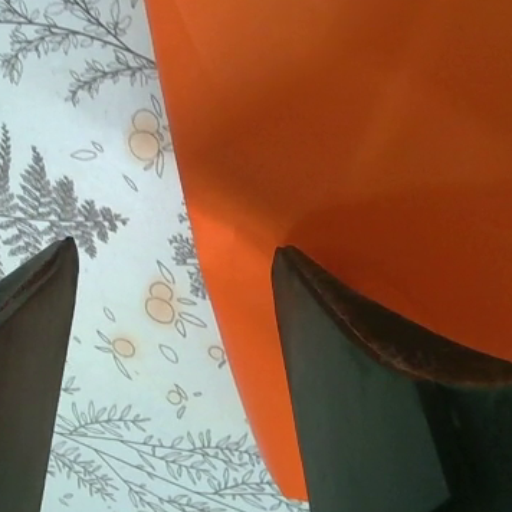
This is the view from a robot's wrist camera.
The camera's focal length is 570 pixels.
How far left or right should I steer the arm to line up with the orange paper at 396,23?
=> 2.0 in right
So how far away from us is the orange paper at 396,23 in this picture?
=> 5.1 in
